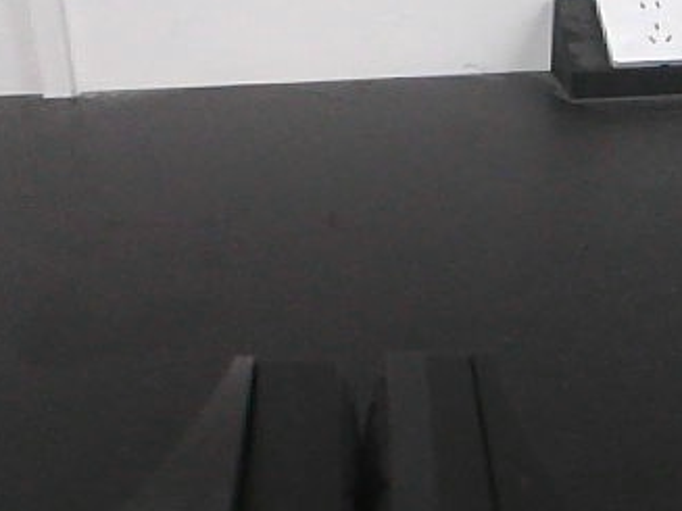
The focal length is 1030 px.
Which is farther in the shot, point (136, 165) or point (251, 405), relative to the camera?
point (136, 165)

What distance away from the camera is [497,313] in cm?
50.1

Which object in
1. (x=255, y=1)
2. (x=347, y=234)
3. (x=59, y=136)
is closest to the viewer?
(x=347, y=234)

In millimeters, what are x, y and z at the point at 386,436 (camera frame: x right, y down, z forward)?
(4, 17, 100)

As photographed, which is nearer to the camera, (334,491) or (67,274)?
(334,491)

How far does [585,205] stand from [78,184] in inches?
12.88

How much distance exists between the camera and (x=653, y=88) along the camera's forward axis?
803 mm

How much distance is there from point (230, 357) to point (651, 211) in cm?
27.6

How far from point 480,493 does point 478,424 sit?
0.035 ft

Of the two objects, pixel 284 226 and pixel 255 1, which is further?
pixel 255 1

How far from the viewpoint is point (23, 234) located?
61.3cm

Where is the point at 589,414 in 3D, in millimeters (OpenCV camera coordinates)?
(101, 64, 423)

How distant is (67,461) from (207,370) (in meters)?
0.078

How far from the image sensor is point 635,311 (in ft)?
1.631

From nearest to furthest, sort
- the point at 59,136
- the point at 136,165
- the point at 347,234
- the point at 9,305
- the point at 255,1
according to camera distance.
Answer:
the point at 9,305
the point at 347,234
the point at 136,165
the point at 59,136
the point at 255,1

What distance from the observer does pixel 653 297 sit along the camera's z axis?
20.07 inches

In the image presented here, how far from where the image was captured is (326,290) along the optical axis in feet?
1.741

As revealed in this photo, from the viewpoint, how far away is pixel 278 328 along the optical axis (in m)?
0.499

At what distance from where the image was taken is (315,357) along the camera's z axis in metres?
0.473

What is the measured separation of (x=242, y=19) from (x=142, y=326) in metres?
0.407

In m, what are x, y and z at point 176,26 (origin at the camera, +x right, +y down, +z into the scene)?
(-0.136, -0.189, 0.843)

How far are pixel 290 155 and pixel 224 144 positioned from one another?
0.056m

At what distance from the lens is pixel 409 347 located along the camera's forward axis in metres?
0.476
